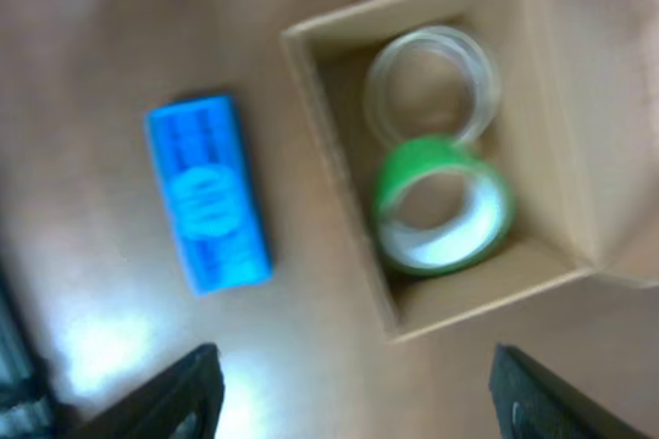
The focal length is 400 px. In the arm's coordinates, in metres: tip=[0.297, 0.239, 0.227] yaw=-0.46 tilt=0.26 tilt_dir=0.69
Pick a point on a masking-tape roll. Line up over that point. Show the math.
Masking-tape roll: at (427, 251)
Where the gripper would land: (331, 205)
Offset right in the picture ≈ 0.075 m
Offset up in the picture ≈ -0.034 m
Picture right, in the arm's axes = (cos(yaw), sin(yaw)) = (cos(-0.46), sin(-0.46)) = (0.896, -0.444)
Picture up, in the arm's axes = (-sin(yaw), cos(yaw)) = (0.444, 0.896)
Move = offset right × picture right + offset up × picture up = 0.075 × (0.896, -0.444) + (-0.034) × (0.444, 0.896) = (0.052, -0.064) m
Target = tip + move = (0.297, 0.239) + (0.052, -0.064) = (0.349, 0.175) m
Length of the move = √(0.052² + (-0.064)²) = 0.082 m
Lined up before moving (within 0.02 m)? 0.082 ≥ 0.02, so no
